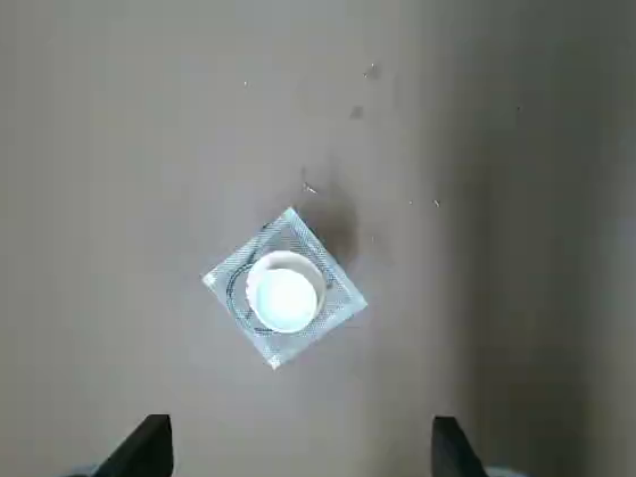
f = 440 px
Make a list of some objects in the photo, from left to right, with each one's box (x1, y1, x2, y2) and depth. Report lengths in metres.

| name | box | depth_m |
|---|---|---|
| clear square plastic packet | [203, 208, 367, 369] | 0.459 |
| white bottle cap | [247, 252, 325, 334] | 0.440 |

